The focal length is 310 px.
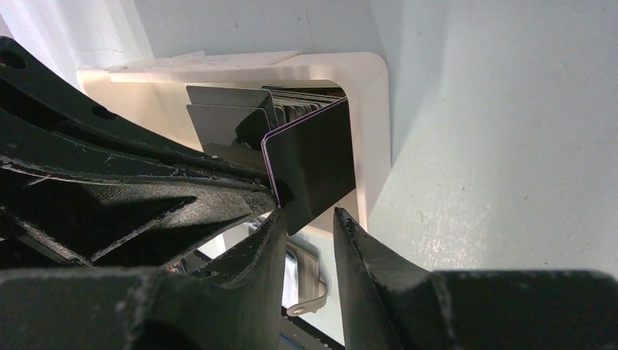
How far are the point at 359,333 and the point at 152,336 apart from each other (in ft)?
0.17

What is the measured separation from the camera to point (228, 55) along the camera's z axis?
232 mm

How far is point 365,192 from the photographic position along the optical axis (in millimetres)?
149

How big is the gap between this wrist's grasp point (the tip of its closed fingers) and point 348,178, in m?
0.05

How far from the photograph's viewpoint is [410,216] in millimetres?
214

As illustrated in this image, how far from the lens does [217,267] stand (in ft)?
0.26

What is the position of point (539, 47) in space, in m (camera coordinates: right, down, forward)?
(0.096, -0.054, 0.130)

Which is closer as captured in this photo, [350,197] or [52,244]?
[52,244]

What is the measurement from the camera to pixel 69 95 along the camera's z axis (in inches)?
4.96

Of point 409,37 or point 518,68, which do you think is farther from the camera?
point 409,37

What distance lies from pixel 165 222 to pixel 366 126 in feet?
0.33

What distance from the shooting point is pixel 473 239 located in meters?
0.19

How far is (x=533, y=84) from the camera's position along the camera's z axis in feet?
0.45

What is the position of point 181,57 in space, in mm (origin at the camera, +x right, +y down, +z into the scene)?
(-107, -97, 256)

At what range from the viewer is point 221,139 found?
0.24 meters

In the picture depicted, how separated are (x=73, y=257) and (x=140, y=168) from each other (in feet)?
0.15

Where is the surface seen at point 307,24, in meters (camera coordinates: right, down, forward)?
(-0.002, -0.092, 0.190)

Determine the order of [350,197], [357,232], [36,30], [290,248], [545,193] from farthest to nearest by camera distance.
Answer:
1. [36,30]
2. [290,248]
3. [350,197]
4. [545,193]
5. [357,232]

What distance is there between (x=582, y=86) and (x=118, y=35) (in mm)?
393

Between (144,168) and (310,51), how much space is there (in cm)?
12.5

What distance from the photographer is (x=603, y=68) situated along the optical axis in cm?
12.2

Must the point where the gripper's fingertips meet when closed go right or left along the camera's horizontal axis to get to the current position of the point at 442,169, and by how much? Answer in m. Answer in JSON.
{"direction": "right", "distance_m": 0.077}

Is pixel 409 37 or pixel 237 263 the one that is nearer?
pixel 237 263

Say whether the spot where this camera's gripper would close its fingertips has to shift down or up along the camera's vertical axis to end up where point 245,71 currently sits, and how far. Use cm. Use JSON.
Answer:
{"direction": "up", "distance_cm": 6.9}

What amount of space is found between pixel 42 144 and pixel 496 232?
21.9cm

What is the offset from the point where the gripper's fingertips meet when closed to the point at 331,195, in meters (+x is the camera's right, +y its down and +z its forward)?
(0.012, -0.006, 0.033)

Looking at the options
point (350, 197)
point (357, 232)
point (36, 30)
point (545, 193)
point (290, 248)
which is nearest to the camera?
point (357, 232)
